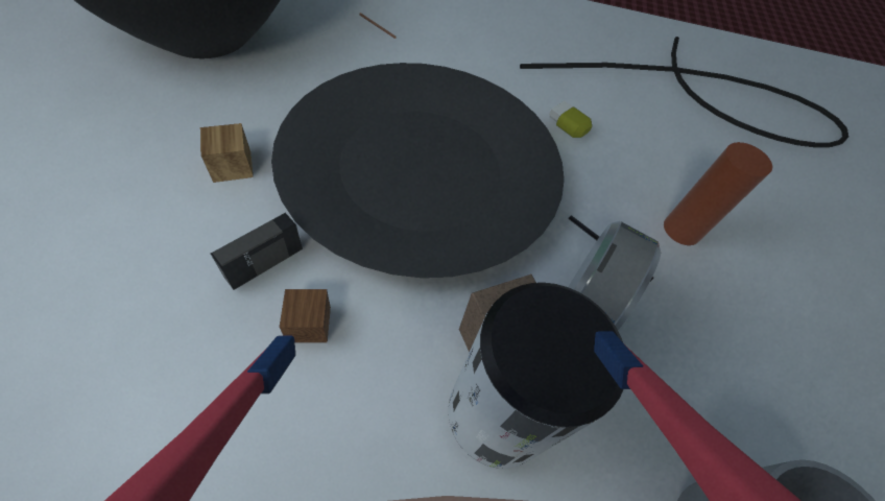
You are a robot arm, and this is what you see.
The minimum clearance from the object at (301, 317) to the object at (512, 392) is 3.6 inches.
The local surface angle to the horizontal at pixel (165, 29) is 58°.
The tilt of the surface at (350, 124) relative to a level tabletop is 18°.
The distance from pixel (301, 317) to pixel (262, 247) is 2.4 inches.
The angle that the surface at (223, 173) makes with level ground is 90°.
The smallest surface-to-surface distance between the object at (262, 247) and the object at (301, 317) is 1.4 inches.
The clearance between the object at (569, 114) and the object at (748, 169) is 4.4 inches.
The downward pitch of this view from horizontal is 56°.
